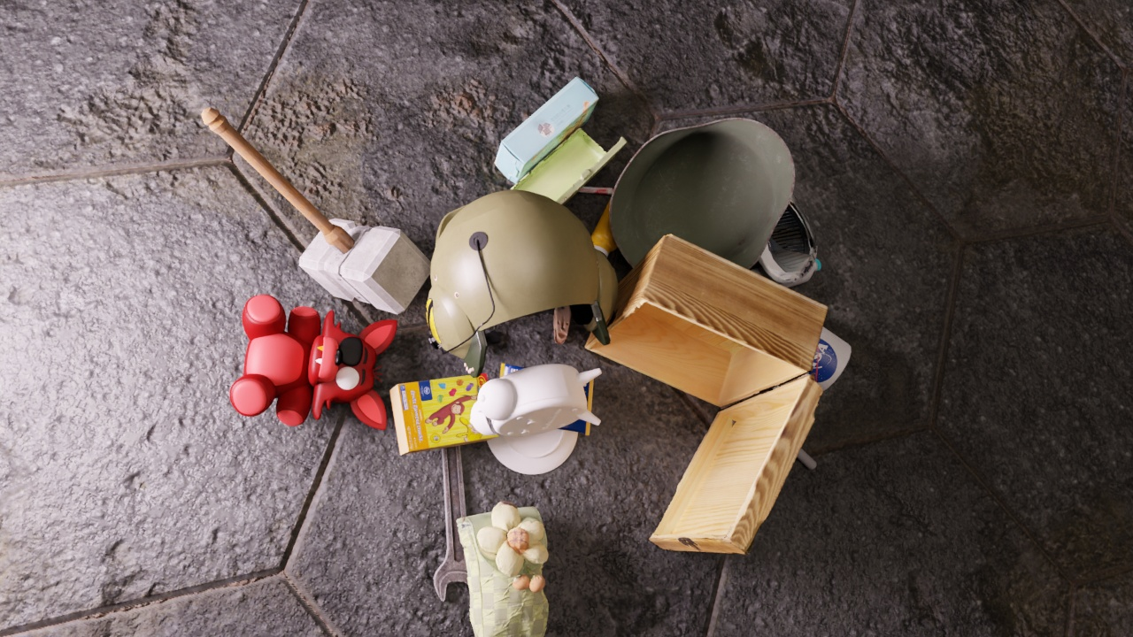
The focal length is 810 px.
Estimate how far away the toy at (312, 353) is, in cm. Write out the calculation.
Edge pixels: (230, 388), (386, 413)
True size parallel to the image plane: about 20.7 cm
Apparent size = sqrt((386 - 230)^2 + (413 - 388)^2) = 158 px
Distance = focal length * true size / apparent size = 810 * 20.7 / 158 = 106.1 cm
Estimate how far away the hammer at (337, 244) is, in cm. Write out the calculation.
Edge pixels: (200, 117), (429, 268)
True size parallel to the image plane: about 33.6 cm
Apparent size = sqrt((429 - 200)^2 + (268 - 117)^2) = 274 px
Distance = focal length * true size / apparent size = 810 * 33.6 / 274 = 99.3 cm
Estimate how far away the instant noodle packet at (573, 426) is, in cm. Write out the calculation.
Edge pixels: (498, 372), (594, 386)
True size parallel to the image plane: about 13.6 cm
Apparent size = sqrt((594 - 498)^2 + (386 - 372)^2) = 97 px
Distance = focal length * true size / apparent size = 810 * 13.6 / 97 = 113.6 cm
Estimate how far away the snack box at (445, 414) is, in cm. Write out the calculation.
Edge pixels: (389, 393), (487, 379)
True size parallel to the image plane: about 13.2 cm
Apparent size = sqrt((487 - 389)^2 + (393 - 379)^2) = 99 px
Distance = focal length * true size / apparent size = 810 * 13.2 / 99 = 108.0 cm
